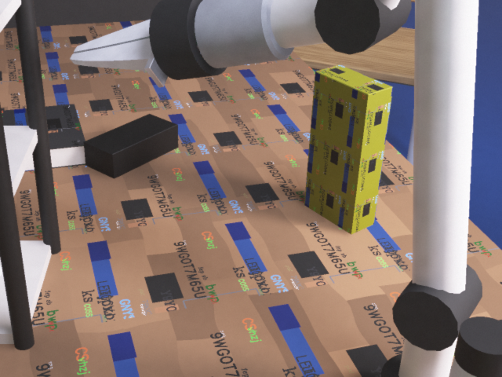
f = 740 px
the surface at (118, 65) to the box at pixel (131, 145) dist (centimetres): 33
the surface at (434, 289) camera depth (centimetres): 57
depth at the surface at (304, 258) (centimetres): 85
